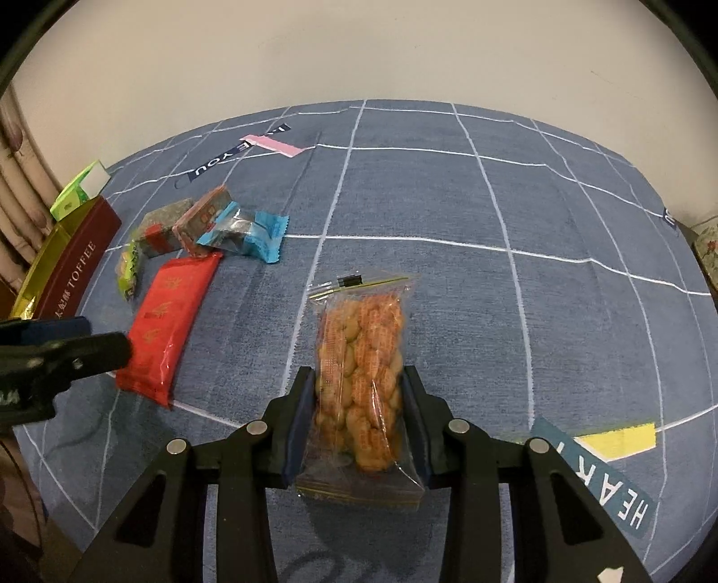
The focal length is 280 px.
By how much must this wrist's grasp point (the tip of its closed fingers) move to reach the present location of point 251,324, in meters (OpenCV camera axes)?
(-0.063, -0.025, 0.024)

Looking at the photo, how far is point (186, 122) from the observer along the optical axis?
368 millimetres

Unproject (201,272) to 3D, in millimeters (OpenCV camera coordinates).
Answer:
(-105, -22, 163)

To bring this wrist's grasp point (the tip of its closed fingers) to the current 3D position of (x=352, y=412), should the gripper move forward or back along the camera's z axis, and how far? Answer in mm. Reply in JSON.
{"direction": "back", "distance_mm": 30}

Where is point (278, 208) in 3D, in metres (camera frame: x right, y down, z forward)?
(-0.064, -0.077, 0.205)

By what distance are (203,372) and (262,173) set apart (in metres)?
0.195

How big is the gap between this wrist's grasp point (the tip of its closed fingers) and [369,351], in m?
0.028

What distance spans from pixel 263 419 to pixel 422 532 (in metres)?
0.088

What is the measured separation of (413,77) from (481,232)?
299 millimetres

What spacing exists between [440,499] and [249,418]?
0.100 meters

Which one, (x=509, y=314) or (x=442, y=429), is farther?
(x=509, y=314)

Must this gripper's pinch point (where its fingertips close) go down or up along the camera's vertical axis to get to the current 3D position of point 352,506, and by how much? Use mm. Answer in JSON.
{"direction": "down", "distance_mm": 54}

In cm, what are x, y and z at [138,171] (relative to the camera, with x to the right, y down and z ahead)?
(-38.5, -23.3, 32.7)

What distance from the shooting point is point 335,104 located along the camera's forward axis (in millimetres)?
329

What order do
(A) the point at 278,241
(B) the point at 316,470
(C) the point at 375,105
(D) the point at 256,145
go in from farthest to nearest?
(C) the point at 375,105
(D) the point at 256,145
(A) the point at 278,241
(B) the point at 316,470

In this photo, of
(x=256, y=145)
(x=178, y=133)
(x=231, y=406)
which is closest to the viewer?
(x=231, y=406)

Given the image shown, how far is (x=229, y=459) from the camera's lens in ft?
0.202

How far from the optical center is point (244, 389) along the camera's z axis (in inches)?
5.23

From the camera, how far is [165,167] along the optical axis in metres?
0.305

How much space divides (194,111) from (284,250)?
44.2 cm

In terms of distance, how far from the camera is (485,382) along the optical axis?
0.124 m

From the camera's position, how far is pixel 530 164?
0.219 metres

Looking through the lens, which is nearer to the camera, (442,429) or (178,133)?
(442,429)

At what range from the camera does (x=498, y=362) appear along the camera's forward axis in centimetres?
12.8

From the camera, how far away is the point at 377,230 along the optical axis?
0.182m

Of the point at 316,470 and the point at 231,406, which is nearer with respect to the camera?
the point at 316,470

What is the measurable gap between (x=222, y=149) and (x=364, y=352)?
13.50 inches
